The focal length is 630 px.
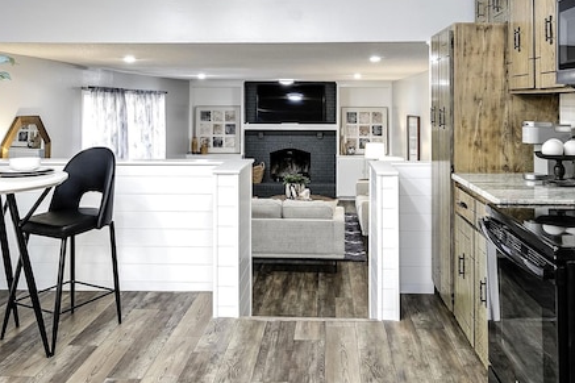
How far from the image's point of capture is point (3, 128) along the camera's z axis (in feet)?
18.6

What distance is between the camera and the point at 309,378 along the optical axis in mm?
3073

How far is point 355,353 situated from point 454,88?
1708 millimetres

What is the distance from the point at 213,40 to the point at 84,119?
10.5 feet

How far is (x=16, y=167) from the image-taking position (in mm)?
3544

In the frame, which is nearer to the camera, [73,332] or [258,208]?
[73,332]

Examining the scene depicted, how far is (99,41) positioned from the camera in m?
4.80

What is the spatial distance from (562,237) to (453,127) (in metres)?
2.01

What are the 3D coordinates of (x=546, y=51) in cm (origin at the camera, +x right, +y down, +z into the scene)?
(129, -70, 322)

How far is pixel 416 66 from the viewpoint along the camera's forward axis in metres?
7.54

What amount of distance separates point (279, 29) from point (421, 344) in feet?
8.08

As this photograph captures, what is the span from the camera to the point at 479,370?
3.20 m

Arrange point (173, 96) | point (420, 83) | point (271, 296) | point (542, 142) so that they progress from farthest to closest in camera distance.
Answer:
point (173, 96) → point (420, 83) → point (271, 296) → point (542, 142)

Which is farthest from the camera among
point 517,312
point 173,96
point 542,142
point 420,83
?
point 173,96

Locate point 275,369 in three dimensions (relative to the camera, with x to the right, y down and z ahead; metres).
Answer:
(-0.06, 0.89, 3.19)

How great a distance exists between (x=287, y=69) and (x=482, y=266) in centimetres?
542

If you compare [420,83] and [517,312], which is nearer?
[517,312]

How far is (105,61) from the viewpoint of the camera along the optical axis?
6.70 metres

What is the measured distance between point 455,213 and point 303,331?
3.77 ft

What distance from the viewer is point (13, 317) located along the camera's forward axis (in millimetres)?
3883

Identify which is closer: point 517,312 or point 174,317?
point 517,312

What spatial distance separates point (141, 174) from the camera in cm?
457

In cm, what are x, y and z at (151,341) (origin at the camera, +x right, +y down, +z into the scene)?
(-77, 85, 359)
